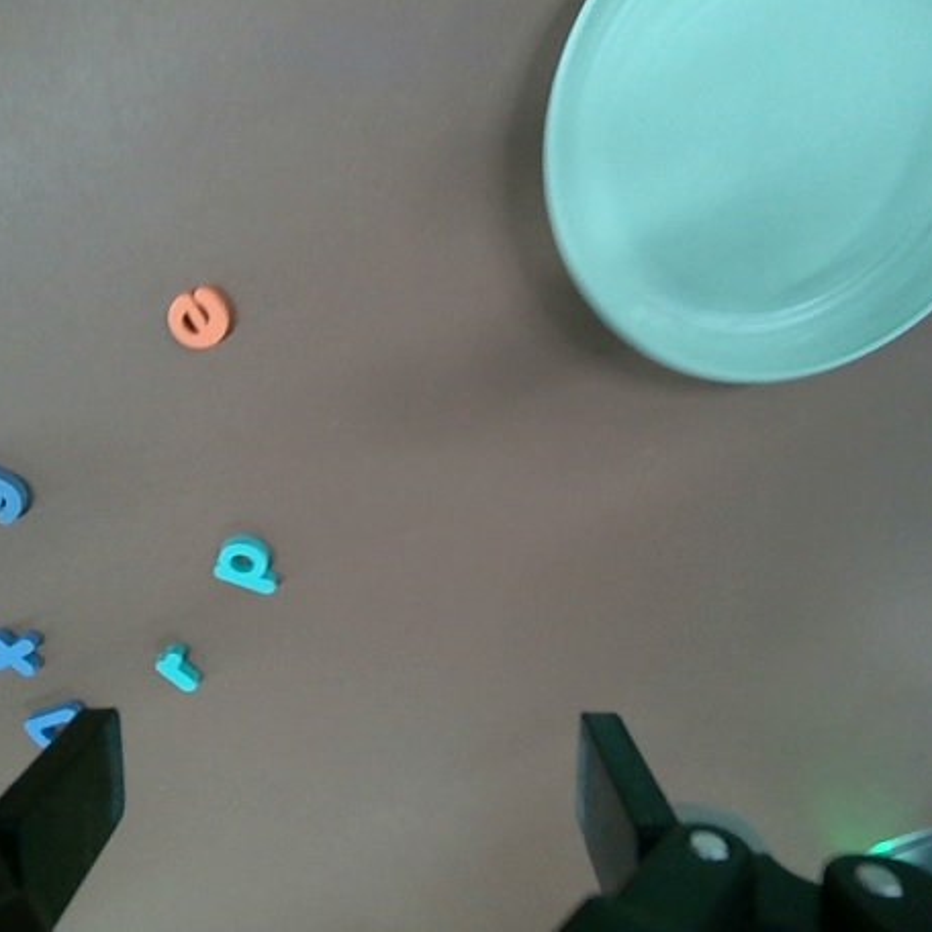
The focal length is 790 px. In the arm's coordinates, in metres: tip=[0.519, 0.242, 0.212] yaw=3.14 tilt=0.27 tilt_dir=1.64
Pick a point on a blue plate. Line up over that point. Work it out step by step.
Blue plate: pixel (798, 140)
Where the gripper would land: (371, 392)
Error right in the picture ≈ 0.180 m
Error up in the picture ≈ 0.109 m
Picture right, in the arm's axes = (cos(yaw), sin(yaw)) = (cos(3.14), sin(3.14)) = (-1.000, 0.002)
Picture up, in the arm's axes = (-sin(yaw), cos(yaw)) = (-0.002, -1.000)
Move = error right · picture right + error up · picture up = 0.180 · (-1.000, 0.002) + 0.109 · (-0.002, -1.000) = (-0.180, -0.109) m
Target = tip + move = (0.519, 0.242) + (-0.180, -0.109) = (0.339, 0.133) m
Length of the move = √((-0.180)² + (-0.109)²) = 0.210 m
Lined up before moving (within 0.02 m)? 0.210 ≥ 0.02, so no
